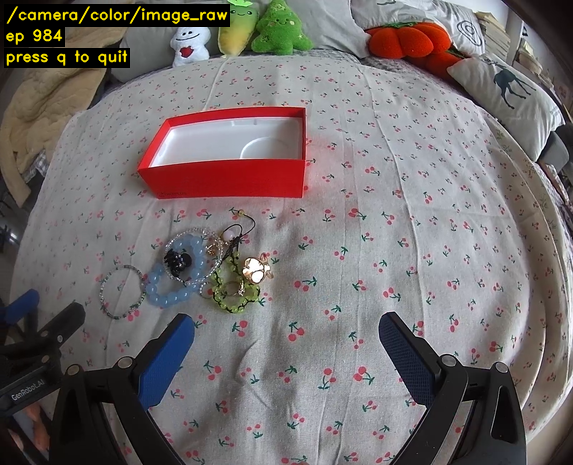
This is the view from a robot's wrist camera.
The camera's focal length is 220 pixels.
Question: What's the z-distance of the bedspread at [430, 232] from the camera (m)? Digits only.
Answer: 0.205

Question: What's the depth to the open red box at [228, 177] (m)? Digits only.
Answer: 0.199

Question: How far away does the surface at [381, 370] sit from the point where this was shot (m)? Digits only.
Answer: 0.146

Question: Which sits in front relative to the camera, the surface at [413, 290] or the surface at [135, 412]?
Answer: surface at [135, 412]

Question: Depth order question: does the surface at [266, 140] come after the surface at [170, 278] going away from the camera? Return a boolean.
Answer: True

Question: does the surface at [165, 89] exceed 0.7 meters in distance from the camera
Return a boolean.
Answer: False

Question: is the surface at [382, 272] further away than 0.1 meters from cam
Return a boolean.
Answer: True

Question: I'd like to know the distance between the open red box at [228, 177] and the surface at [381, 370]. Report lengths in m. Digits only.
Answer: 0.219

